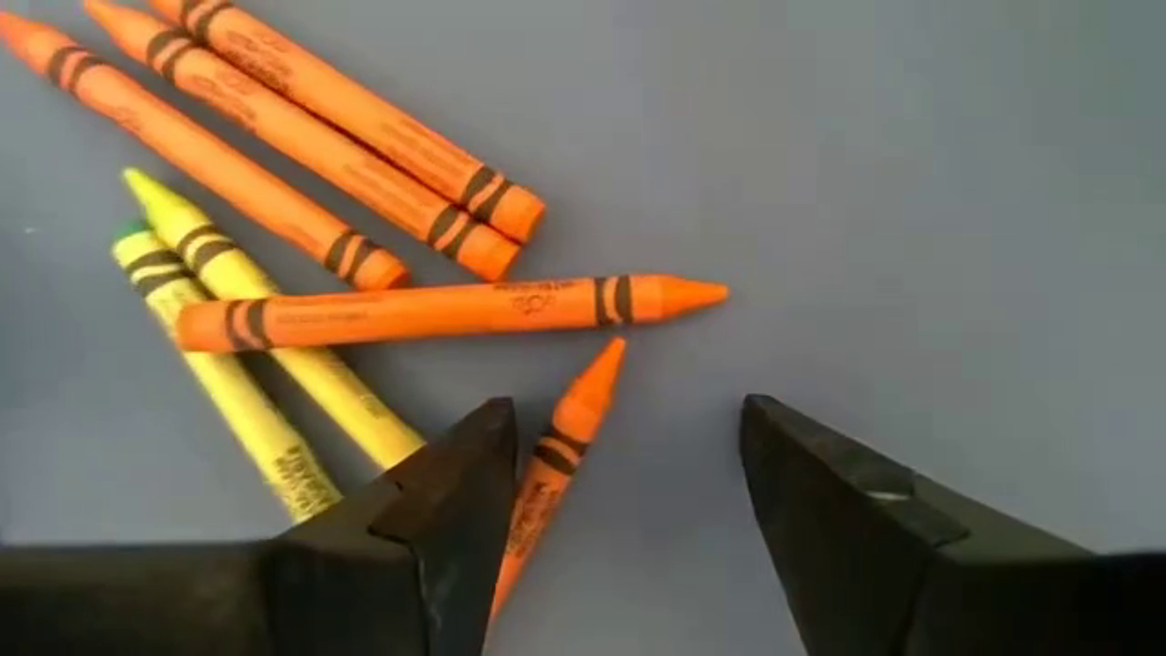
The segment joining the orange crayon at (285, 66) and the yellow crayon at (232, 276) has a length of 0.039 meters.
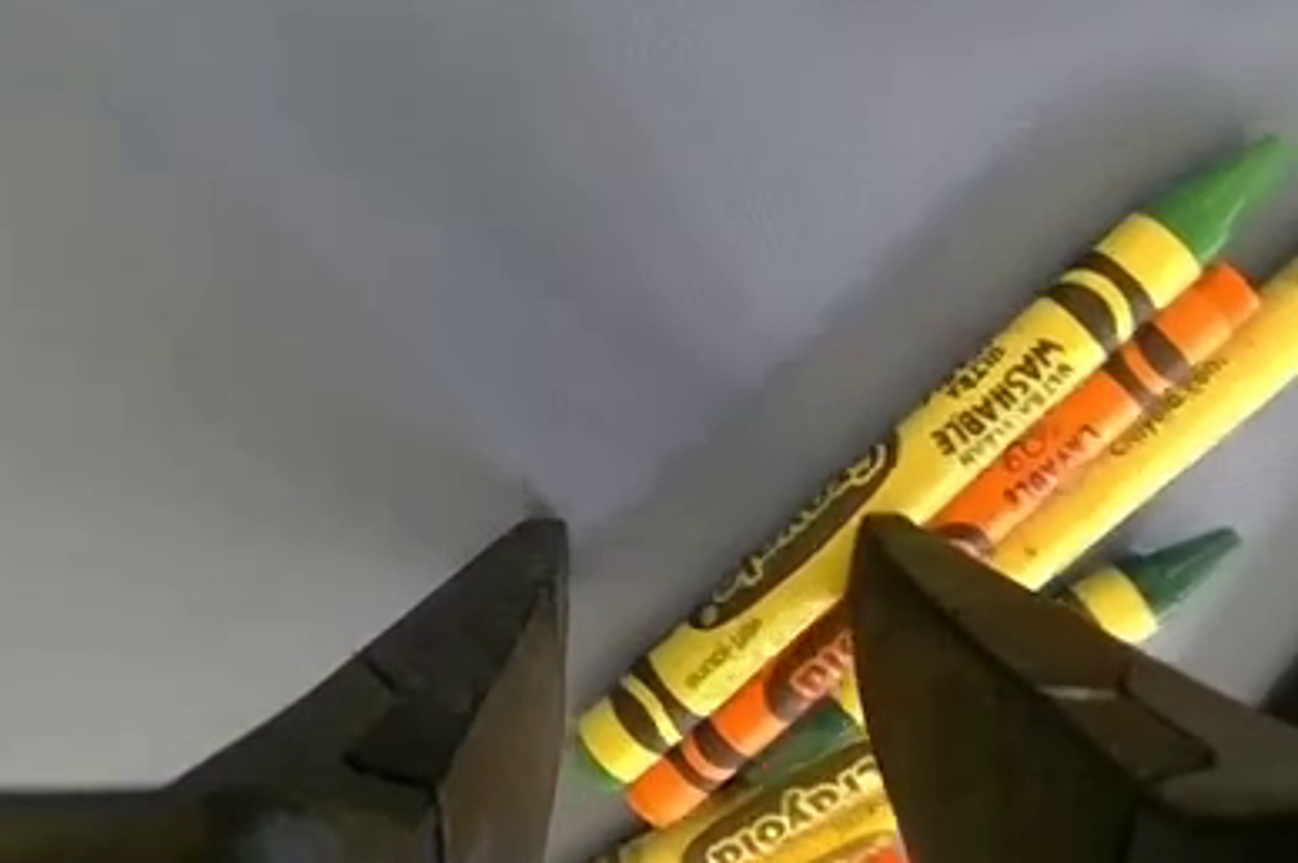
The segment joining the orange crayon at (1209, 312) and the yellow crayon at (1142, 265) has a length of 0.009 meters.
